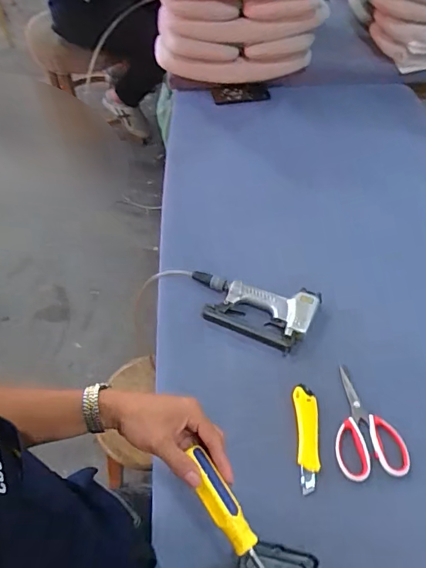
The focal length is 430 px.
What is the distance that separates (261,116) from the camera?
4.319 feet

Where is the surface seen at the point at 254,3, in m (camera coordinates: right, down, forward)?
(0.110, -0.748, 1.161)

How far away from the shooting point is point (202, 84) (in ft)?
4.348

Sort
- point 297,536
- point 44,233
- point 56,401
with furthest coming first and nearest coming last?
point 44,233, point 297,536, point 56,401

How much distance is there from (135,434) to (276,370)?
38.8 centimetres

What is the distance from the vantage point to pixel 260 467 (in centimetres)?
68.9

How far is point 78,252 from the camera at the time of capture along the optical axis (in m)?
2.085

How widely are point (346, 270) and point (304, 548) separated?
855 mm

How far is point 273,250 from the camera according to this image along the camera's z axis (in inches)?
54.88

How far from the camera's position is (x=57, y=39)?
77.93 inches

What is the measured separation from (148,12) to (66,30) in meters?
0.507

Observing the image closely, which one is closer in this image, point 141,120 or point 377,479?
point 377,479

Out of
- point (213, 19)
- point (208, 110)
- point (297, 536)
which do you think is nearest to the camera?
point (297, 536)

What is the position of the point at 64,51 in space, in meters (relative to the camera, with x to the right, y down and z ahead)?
(-0.684, -1.070, 2.000)

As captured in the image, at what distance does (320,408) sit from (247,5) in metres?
1.050

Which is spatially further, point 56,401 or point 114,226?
point 114,226

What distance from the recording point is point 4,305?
1.736m

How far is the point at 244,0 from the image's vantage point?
1158 millimetres

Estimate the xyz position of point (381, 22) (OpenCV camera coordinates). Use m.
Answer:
(0.518, -0.808, 1.341)

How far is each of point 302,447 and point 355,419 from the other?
0.339 feet

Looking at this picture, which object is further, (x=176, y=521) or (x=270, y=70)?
(x=270, y=70)

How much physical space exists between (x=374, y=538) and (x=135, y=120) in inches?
84.21

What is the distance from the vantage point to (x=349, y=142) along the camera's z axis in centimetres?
125.7
